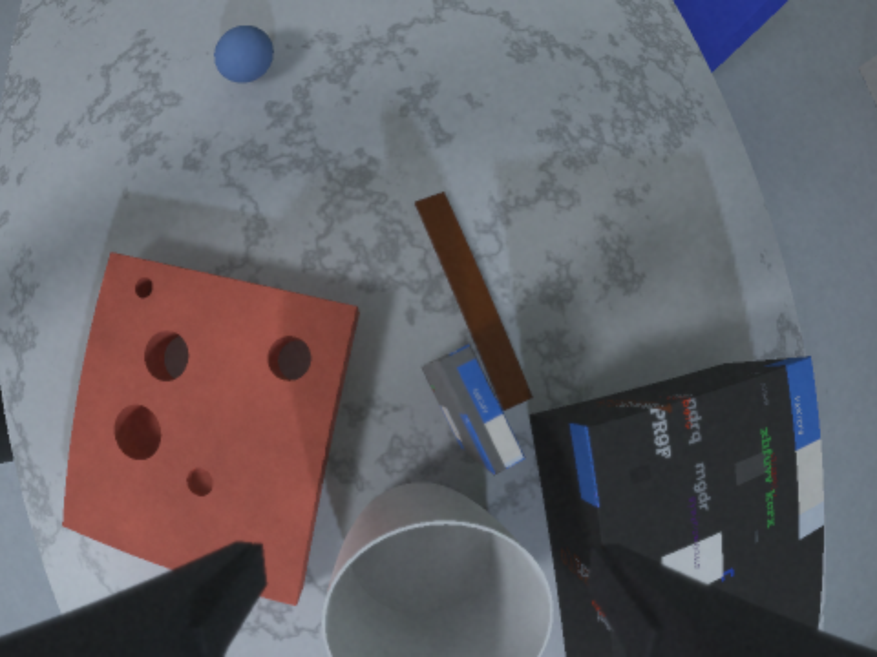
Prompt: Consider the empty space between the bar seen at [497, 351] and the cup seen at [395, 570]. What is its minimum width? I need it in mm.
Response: 54

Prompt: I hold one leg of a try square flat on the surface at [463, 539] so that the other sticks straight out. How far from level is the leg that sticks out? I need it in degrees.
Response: 90

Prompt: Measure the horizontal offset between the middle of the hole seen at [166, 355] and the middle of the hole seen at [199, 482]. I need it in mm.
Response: 71

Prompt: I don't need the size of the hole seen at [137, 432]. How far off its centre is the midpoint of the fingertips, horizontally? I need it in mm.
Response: 148

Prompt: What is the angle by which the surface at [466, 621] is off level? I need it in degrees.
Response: 85

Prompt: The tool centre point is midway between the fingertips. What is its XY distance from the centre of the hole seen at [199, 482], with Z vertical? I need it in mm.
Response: 110

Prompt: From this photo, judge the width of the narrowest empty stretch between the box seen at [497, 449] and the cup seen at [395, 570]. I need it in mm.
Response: 19

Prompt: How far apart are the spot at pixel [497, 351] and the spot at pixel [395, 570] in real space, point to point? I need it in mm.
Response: 142

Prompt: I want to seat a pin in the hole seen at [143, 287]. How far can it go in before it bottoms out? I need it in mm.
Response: 18

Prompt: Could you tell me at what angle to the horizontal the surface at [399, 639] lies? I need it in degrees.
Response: 86

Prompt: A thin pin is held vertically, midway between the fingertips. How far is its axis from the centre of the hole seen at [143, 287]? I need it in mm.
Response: 173

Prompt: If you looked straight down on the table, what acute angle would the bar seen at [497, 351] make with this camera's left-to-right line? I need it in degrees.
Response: 67

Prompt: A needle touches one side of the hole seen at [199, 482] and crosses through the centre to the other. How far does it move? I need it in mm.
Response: 16

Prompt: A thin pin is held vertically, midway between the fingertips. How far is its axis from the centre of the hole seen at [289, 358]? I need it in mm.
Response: 81

